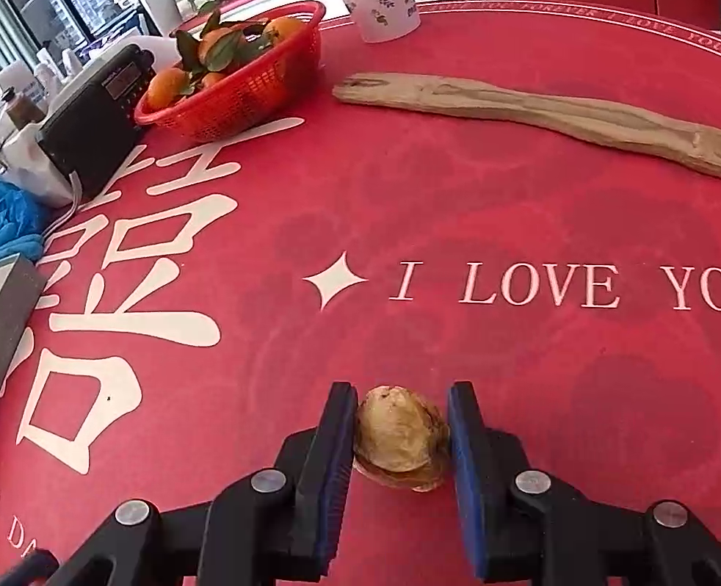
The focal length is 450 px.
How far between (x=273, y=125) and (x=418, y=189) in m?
0.151

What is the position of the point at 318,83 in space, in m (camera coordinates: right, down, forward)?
(-0.035, -0.159, 0.319)

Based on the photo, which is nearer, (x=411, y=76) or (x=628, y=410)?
(x=628, y=410)

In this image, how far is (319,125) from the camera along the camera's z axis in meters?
0.274

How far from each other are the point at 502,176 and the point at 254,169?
156mm

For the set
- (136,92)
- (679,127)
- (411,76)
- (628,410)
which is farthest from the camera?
(136,92)

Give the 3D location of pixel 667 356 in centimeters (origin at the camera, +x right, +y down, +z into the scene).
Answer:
(9.4, 2.1, 11.5)

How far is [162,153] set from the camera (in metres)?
0.361

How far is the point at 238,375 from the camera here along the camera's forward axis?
177 mm

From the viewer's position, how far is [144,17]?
1.602m

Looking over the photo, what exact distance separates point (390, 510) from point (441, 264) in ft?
0.302

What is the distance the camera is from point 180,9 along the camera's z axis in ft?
5.589

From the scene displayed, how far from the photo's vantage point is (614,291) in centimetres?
13.6

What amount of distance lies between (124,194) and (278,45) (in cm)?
18.7

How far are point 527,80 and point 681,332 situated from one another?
175mm

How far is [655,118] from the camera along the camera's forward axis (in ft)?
0.532

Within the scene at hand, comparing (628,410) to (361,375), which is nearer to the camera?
(628,410)

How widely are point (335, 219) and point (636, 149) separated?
0.463ft

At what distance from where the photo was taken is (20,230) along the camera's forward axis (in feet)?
1.164

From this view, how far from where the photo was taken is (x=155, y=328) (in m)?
0.216

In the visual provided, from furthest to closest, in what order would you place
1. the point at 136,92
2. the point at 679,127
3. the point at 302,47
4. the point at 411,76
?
the point at 136,92, the point at 302,47, the point at 411,76, the point at 679,127

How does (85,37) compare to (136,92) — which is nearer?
(136,92)

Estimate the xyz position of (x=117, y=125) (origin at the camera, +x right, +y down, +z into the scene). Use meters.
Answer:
(-0.244, -0.161, 0.382)
